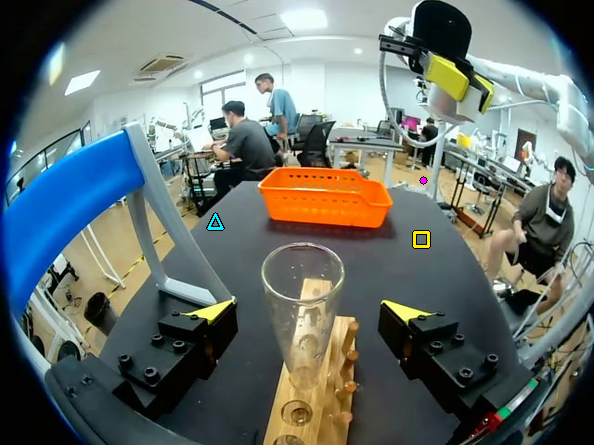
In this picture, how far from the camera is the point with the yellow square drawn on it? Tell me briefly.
39.4 cm, roughly.

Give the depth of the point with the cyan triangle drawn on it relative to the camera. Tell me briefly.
The camera is 47.3 cm from the point with the cyan triangle drawn on it.

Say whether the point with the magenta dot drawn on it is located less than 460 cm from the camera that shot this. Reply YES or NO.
YES

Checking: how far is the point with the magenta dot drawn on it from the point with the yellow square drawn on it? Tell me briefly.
Straight line: 345.3 cm.

